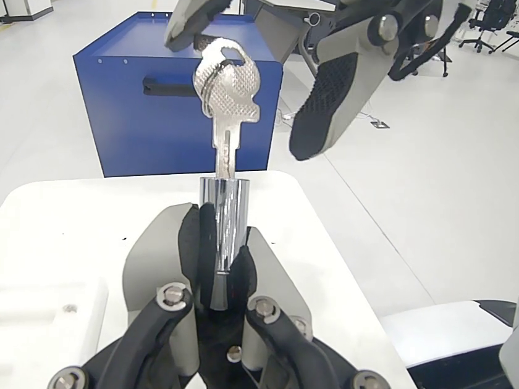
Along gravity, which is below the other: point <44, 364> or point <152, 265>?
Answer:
point <44, 364>
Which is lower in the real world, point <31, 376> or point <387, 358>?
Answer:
point <387, 358>
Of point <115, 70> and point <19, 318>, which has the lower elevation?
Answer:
point <19, 318>
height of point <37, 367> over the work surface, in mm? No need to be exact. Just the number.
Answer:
30
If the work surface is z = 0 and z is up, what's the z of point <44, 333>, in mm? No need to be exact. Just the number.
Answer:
28
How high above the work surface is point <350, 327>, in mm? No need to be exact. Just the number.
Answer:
0
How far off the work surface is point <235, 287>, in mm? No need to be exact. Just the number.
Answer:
265
